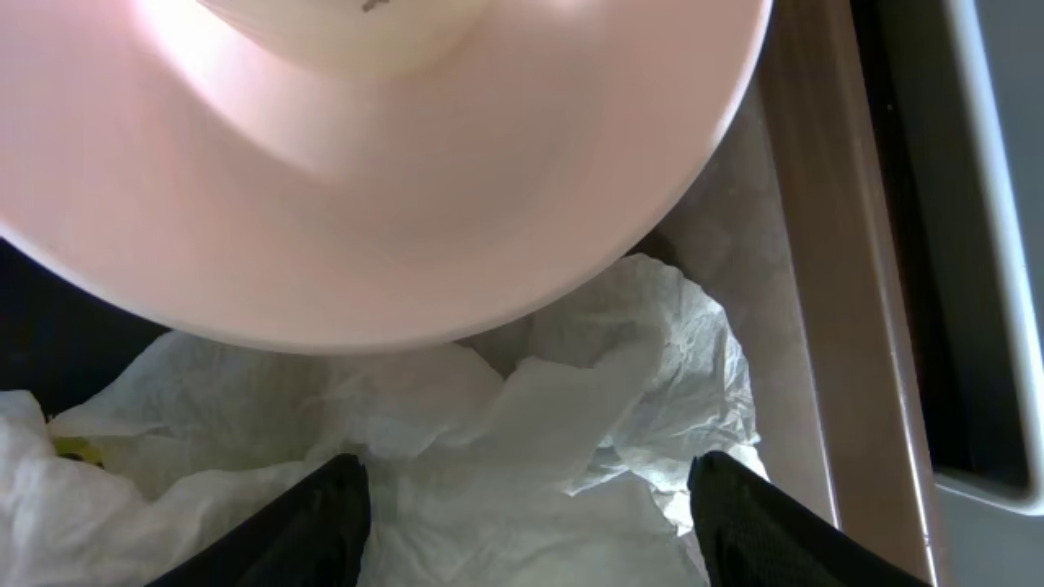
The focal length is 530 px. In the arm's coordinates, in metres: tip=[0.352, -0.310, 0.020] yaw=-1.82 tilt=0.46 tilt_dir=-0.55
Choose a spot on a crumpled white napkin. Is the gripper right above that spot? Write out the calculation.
Crumpled white napkin: at (539, 414)
Spot straight below the gripper: (518, 475)
Gap right in the image ≈ 0.004 m
Gap up in the image ≈ 0.011 m
Image right, in the arm's axes = (cos(yaw), sin(yaw)) = (cos(-1.82), sin(-1.82)) = (-0.247, -0.969)
Image up, in the arm's axes = (-sin(yaw), cos(yaw)) = (0.969, -0.247)
Move = gap right × image right + gap up × image up = 0.004 × (-0.247, -0.969) + 0.011 × (0.969, -0.247) = (0.010, -0.007) m
Target = tip + move = (0.352, -0.310) + (0.010, -0.007) = (0.362, -0.317) m
Distance to move = √(0.010² + (-0.007)²) = 0.012 m
Lined up (within 0.02 m)? 0.012 < 0.02, so yes
